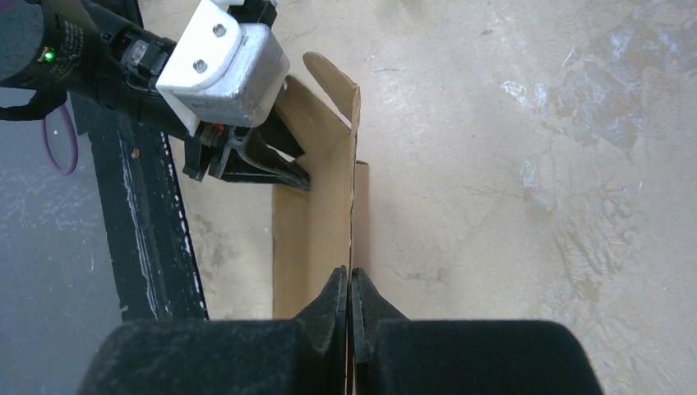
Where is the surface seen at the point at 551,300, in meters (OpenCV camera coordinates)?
(0.165, 0.083, 0.298)

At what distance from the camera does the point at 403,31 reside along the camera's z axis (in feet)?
1.162

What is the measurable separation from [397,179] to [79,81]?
248 mm

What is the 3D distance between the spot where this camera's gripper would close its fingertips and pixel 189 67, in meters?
0.112

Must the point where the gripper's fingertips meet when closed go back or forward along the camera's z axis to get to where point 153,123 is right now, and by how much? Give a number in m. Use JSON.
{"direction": "forward", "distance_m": 0.080}

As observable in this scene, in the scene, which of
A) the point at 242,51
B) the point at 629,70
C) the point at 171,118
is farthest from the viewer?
the point at 629,70

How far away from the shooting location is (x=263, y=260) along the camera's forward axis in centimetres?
37.9

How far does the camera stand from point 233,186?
1.304ft

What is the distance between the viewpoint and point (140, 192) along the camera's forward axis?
0.430 meters

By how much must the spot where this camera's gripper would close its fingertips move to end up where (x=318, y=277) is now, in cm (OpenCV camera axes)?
(-3.1, 4.2, 17.4)

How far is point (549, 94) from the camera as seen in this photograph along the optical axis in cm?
31.1

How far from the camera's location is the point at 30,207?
0.479m

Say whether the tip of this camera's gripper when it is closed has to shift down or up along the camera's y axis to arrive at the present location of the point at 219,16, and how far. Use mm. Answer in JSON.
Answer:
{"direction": "up", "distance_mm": 109}

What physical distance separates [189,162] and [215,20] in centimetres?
12.7

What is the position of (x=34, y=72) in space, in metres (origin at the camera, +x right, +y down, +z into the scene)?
(-0.142, -0.058, 0.156)

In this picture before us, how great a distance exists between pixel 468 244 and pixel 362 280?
0.725 feet

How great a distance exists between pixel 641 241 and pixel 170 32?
54.7 cm

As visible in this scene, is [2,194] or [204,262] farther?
[2,194]

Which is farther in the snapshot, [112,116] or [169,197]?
[112,116]

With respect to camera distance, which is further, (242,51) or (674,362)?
(674,362)

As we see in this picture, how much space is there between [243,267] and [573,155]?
13.24 inches

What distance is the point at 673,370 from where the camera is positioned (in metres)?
0.270

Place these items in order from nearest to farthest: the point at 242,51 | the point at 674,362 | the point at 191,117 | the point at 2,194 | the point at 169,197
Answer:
1. the point at 242,51
2. the point at 191,117
3. the point at 674,362
4. the point at 169,197
5. the point at 2,194

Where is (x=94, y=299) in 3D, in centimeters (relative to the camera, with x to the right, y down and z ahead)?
(-32.2, 12.0, 43.4)

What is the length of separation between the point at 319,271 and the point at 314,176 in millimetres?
85

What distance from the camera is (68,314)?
44.4cm

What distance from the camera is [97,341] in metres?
0.428
